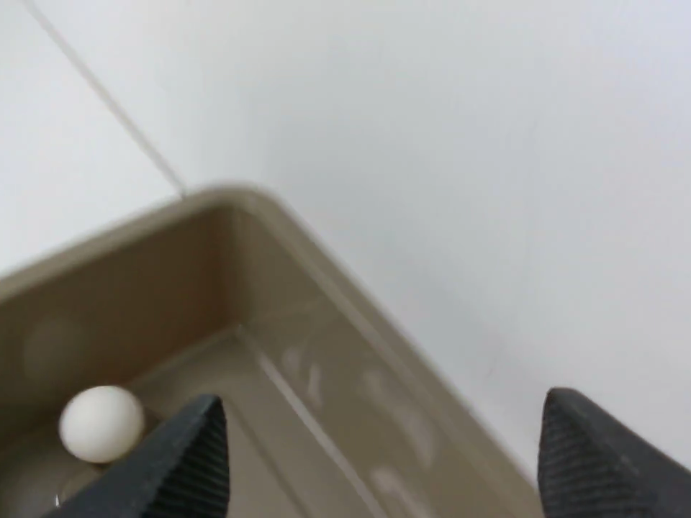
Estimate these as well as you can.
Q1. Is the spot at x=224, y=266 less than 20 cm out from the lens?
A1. no

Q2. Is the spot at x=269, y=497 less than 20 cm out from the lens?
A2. no

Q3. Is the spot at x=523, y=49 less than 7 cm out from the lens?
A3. no

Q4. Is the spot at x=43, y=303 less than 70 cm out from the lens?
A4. yes

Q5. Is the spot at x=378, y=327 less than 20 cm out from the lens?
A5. no

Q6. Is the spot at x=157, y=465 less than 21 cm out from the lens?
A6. yes

